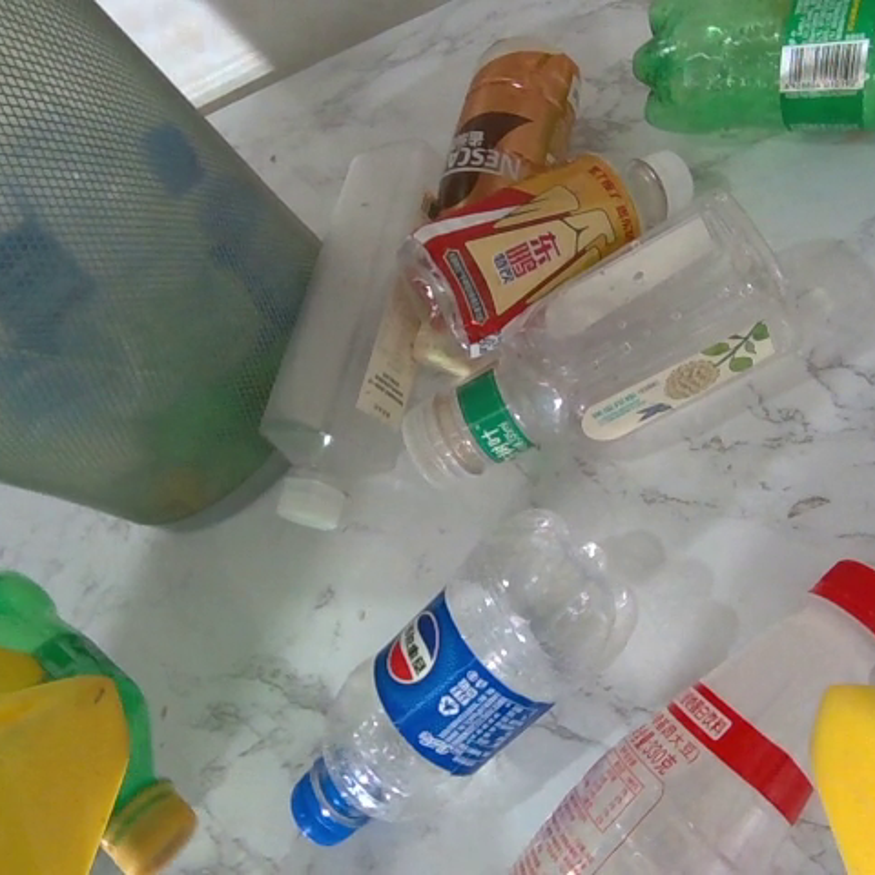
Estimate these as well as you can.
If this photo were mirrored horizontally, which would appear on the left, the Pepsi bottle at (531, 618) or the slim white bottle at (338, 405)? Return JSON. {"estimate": "the Pepsi bottle"}
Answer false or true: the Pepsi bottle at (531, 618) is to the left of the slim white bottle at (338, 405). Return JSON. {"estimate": "false"}
